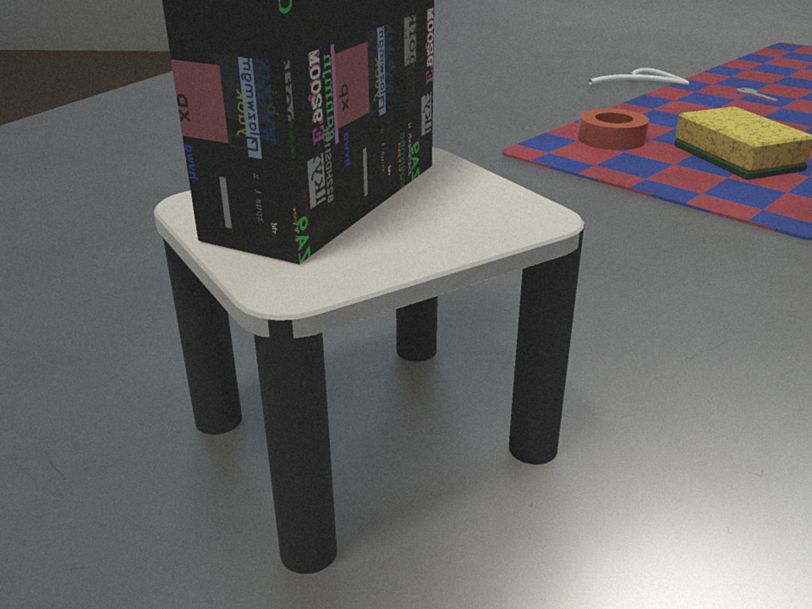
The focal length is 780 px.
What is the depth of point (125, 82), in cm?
349.7
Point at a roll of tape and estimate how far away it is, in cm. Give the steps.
Position in the image: (612, 133)
Edges: (578, 126), (646, 132)
Span in the image = sqrt((646 - 578)**2 + (132 - 126)**2) = 68 px
Physical span ~ 5.5 cm
Distance = focal length * physical span / span in the image = 780 * 5.5 / 68 = 63.1 cm
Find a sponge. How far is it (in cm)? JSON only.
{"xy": [743, 142], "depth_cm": 58.3}
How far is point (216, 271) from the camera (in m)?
0.24
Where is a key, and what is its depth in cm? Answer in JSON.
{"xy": [754, 94], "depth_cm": 79.2}
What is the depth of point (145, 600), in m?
0.26
